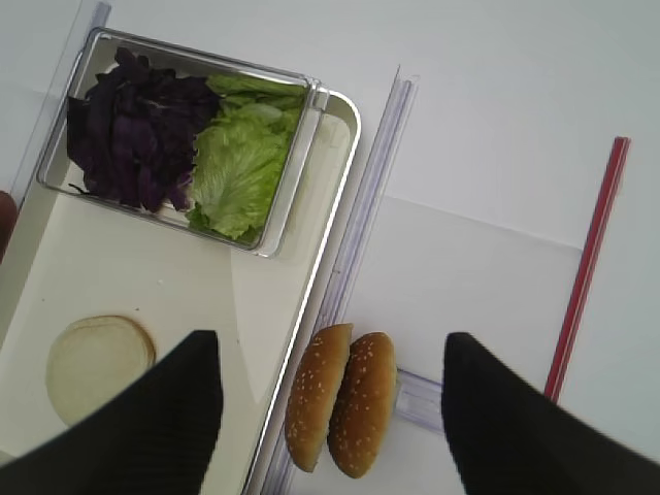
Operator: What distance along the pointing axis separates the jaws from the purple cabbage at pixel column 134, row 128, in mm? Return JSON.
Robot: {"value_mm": 293}
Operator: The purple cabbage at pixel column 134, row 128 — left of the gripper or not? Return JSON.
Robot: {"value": true}
